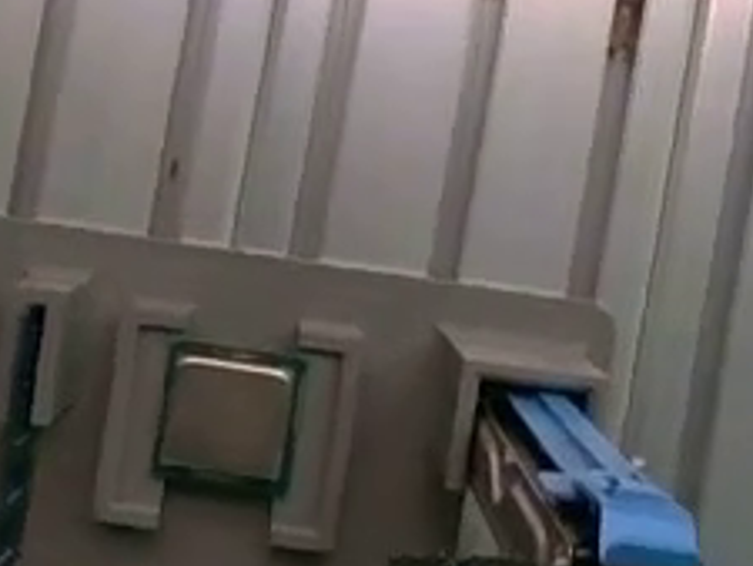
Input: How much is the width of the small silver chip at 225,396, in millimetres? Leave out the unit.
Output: 34
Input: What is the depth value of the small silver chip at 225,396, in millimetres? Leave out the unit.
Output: 354
